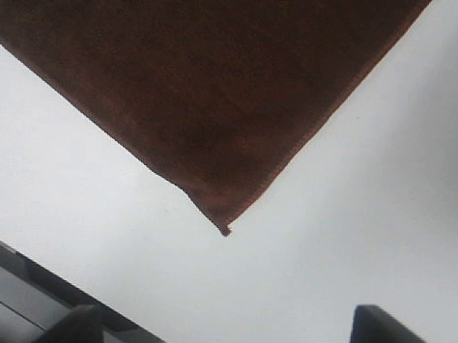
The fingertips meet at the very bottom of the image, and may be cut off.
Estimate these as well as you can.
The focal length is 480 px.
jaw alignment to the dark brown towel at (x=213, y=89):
Left 0.3 centimeters; up 3.9 centimeters
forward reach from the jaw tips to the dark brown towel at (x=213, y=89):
20.1 centimeters
